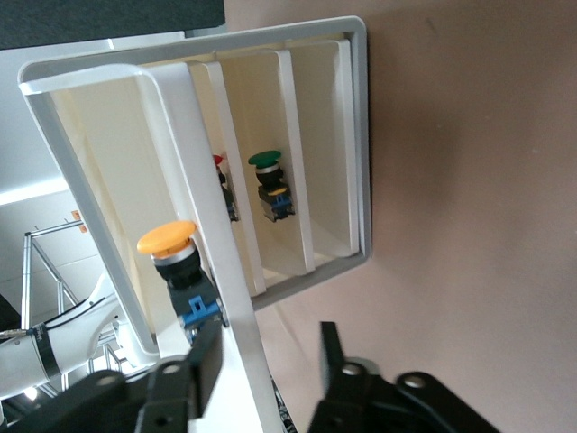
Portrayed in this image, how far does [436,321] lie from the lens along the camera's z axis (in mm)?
372

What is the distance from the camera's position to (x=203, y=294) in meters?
0.235

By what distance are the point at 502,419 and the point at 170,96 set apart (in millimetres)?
390

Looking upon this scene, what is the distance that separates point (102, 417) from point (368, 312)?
0.445 meters

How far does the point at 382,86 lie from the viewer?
13.47 inches

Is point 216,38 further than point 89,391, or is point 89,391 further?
point 216,38

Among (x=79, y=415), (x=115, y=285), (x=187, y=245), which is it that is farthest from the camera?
(x=115, y=285)

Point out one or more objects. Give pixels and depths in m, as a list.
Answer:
- green-capped button (267, 180): 0.401 m

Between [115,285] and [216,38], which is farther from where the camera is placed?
[115,285]

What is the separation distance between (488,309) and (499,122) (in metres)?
0.161

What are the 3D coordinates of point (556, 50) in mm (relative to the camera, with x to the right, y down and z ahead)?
(155, -99, 203)

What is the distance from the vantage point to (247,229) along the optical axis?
364mm

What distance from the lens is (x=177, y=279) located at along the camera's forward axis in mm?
230

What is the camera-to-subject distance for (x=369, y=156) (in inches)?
15.59

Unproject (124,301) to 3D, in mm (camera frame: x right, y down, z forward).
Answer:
(-157, 77, 328)

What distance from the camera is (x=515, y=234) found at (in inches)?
10.24

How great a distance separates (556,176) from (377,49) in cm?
19.7

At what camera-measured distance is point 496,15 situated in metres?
0.227
